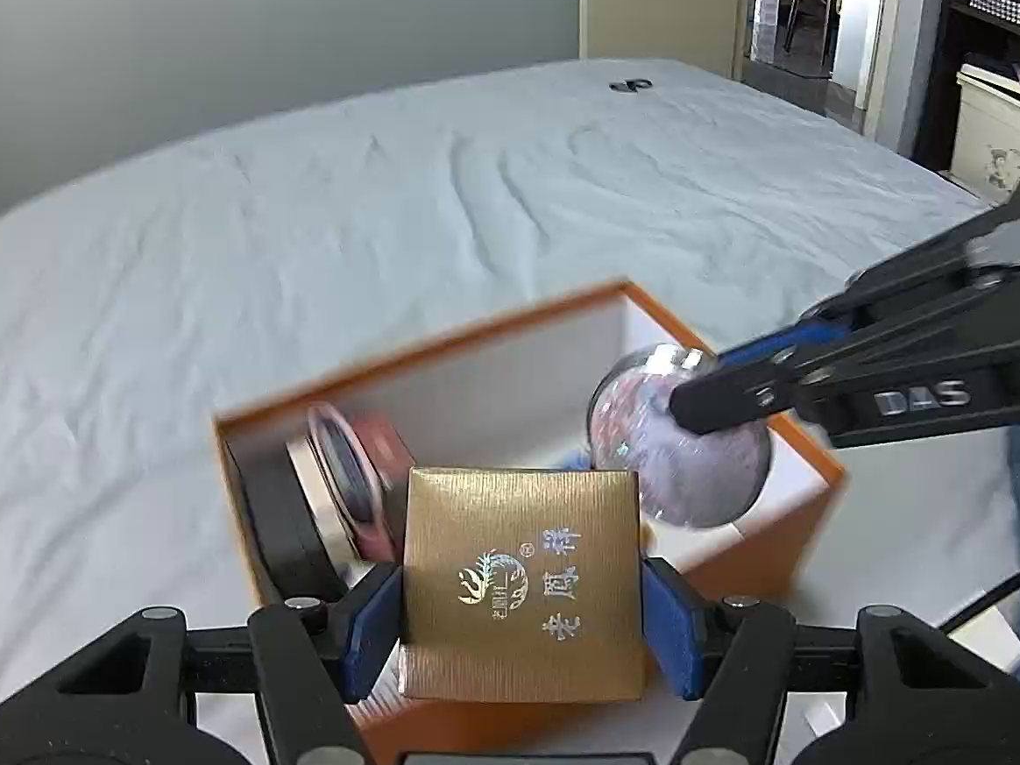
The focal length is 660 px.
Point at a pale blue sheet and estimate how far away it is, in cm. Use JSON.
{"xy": [347, 228], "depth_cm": 75.0}
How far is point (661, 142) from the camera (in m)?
0.956
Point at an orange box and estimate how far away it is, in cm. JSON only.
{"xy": [803, 526], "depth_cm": 31.5}
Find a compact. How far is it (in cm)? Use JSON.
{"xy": [697, 473], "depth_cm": 19.1}
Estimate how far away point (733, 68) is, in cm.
225.1
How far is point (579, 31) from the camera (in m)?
1.942
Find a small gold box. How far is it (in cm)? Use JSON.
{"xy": [522, 578], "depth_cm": 14.3}
